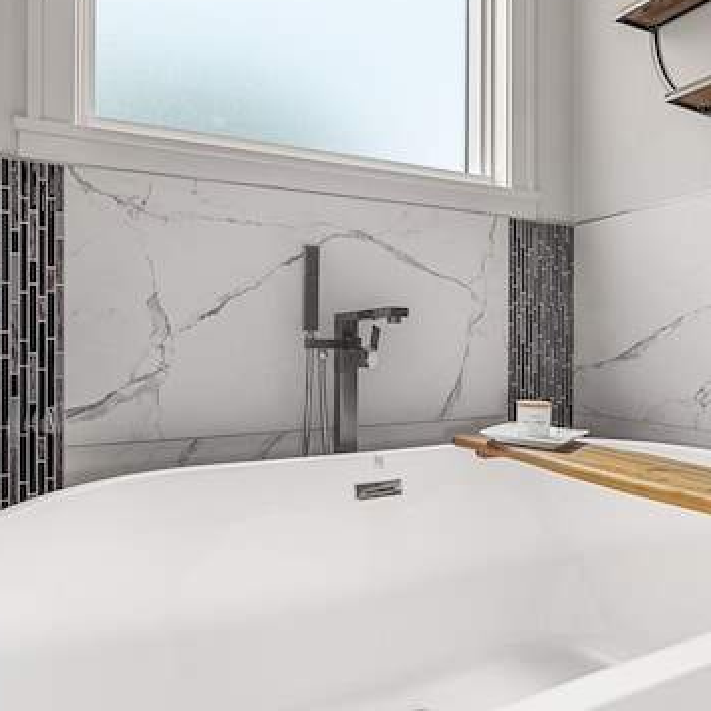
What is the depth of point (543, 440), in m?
1.536
